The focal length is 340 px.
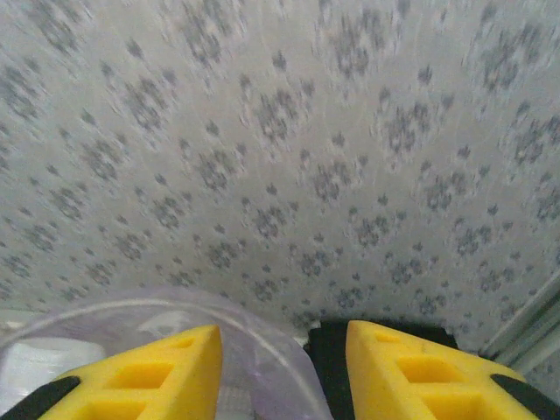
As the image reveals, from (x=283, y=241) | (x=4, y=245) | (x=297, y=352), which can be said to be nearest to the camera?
(x=297, y=352)

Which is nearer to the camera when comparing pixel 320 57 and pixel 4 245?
pixel 320 57

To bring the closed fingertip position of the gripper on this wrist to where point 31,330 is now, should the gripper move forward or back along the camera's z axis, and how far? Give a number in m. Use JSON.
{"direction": "forward", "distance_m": 0.128}

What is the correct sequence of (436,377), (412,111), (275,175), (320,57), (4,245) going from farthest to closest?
1. (4,245)
2. (275,175)
3. (412,111)
4. (320,57)
5. (436,377)

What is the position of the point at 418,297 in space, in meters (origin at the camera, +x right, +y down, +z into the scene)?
(0.186, 0.117, 0.460)

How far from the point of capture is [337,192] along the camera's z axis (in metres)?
0.352

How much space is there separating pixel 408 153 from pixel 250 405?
0.245 meters

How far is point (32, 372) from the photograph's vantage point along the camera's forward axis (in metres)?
0.189

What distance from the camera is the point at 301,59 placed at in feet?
0.878

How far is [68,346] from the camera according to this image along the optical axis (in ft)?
0.693

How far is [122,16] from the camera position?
25.5cm

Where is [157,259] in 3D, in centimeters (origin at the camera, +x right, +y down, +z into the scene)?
(-16.0, 6.4, 44.2)

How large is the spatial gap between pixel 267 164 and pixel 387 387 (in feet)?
0.940

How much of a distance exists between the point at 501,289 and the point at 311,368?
349 millimetres

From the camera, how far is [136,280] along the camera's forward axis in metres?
0.476

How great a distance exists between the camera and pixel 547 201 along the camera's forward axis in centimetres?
34.1

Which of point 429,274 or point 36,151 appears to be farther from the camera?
point 429,274

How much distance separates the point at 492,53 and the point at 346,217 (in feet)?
0.636

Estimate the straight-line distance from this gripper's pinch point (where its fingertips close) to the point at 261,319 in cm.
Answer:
15.0

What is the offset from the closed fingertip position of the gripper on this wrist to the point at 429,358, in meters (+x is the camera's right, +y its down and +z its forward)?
(0.030, -0.005, -0.023)

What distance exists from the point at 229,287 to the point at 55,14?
35.0 cm

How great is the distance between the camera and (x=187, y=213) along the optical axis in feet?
1.266

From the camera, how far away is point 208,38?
0.261 meters

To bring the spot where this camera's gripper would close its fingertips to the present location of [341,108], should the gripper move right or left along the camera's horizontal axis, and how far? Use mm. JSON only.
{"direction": "right", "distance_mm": 51}

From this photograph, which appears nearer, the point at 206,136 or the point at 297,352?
the point at 297,352

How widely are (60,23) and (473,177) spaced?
379 millimetres

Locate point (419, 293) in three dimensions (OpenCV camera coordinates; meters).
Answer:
(0.185, 0.111, 0.456)
